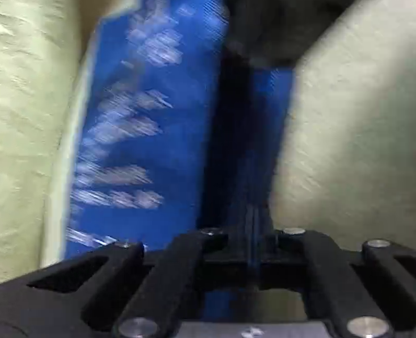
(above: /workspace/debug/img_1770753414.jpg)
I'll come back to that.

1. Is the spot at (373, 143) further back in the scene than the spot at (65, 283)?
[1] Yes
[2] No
[1]
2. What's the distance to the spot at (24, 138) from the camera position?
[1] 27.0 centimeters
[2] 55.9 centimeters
[2]
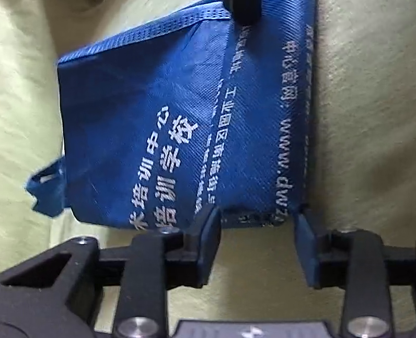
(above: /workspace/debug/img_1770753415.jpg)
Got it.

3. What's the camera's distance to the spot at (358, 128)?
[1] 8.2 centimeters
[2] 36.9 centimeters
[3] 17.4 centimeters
[3]
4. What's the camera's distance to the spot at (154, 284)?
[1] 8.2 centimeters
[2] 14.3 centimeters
[1]
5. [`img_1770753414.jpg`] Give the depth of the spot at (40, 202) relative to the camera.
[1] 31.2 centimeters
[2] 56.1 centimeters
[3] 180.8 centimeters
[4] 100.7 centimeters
[2]
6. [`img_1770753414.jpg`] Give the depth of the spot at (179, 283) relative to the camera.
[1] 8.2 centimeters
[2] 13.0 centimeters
[1]
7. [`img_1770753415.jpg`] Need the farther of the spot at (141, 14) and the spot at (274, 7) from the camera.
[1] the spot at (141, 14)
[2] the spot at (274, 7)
[1]
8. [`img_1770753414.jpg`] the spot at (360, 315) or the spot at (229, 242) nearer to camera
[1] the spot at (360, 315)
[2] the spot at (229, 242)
[1]
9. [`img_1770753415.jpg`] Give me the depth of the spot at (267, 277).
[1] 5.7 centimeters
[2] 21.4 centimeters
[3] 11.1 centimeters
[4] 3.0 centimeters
[2]
